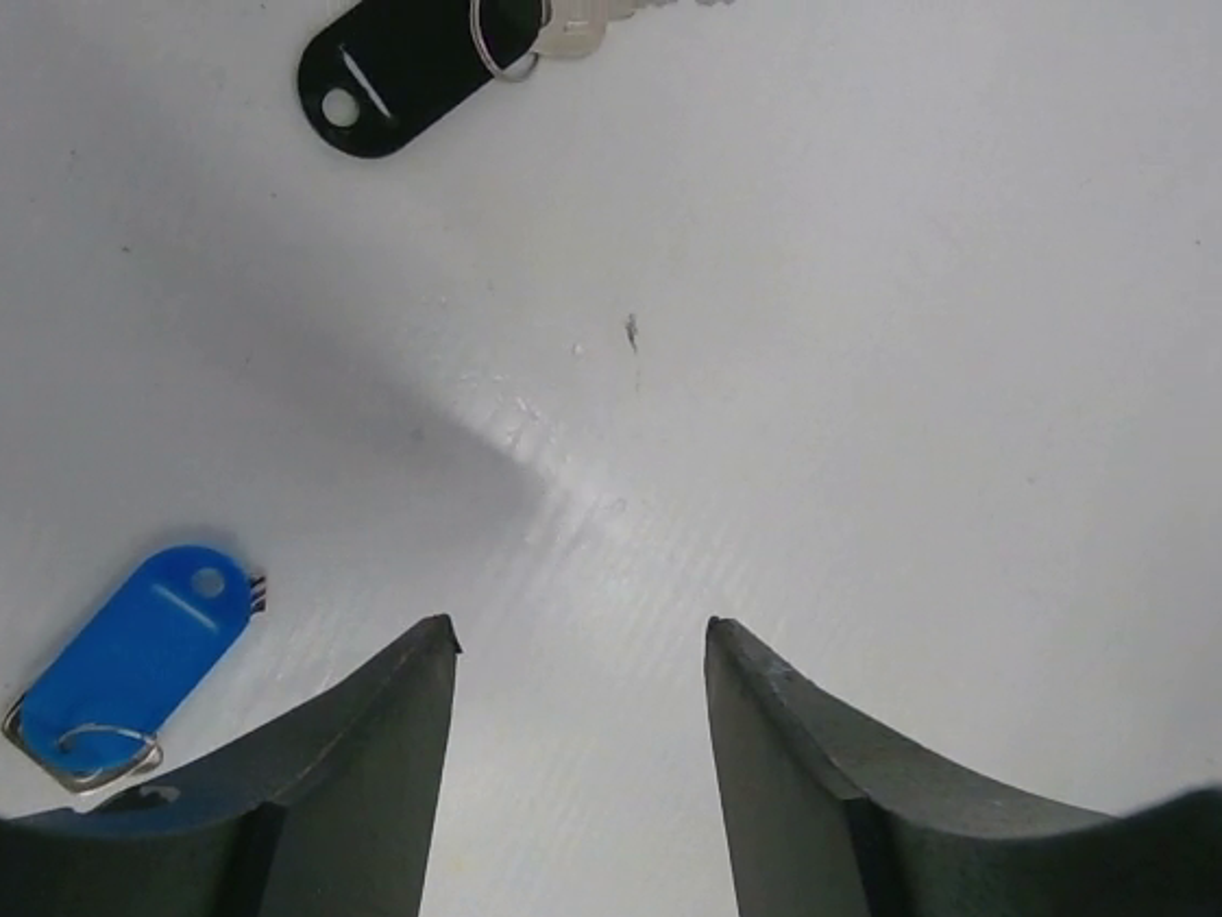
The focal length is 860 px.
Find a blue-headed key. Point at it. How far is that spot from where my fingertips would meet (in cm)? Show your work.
Where the fingertips would meet: pixel (576, 635), depth ≈ 14.9 cm
Blue-headed key: pixel (133, 663), depth ≈ 15.5 cm
Forward = object depth - fingertip depth = 15.5 - 14.9 = 0.6 cm
Right of the fingertips ≈ -8.1 cm
Down from the fingertips ≈ 0.6 cm
Straight-line distance = √(forward² + right² + down²) = √(0.6² + (-8.1)² + 0.6²) = 8.1 cm
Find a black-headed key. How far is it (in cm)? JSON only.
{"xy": [397, 79], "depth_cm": 14.6}
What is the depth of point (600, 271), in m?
0.17
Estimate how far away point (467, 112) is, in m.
0.15
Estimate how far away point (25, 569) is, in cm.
14.7
